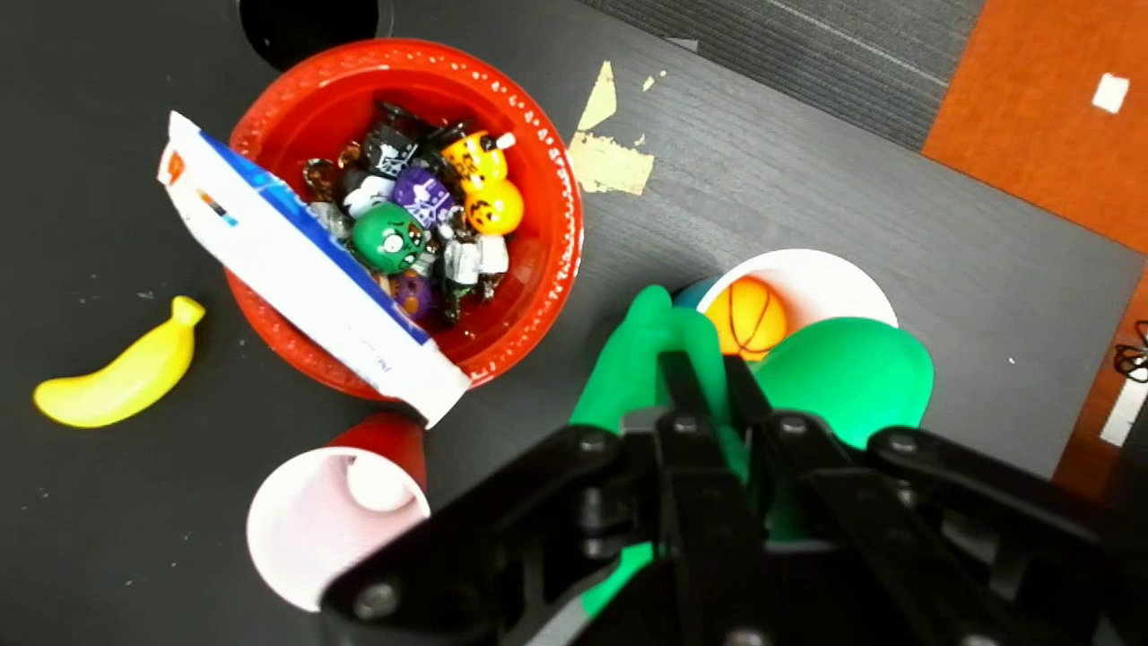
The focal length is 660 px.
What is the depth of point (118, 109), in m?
0.354
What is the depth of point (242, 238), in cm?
29.5
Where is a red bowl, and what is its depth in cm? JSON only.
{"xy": [564, 225], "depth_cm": 33.3}
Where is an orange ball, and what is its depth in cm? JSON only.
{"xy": [747, 315], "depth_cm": 34.5}
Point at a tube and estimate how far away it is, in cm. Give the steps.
Location: (300, 270)
Edge pixels: (166, 145), (455, 404)
Apparent size = √((455 − 166)² + (404 − 145)²) = 388 px
Real size ≈ 17.6 cm
Depth = focal length × real size ÷ apparent size = 660 × 17.6 ÷ 388 = 29.9 cm
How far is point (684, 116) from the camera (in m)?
0.382
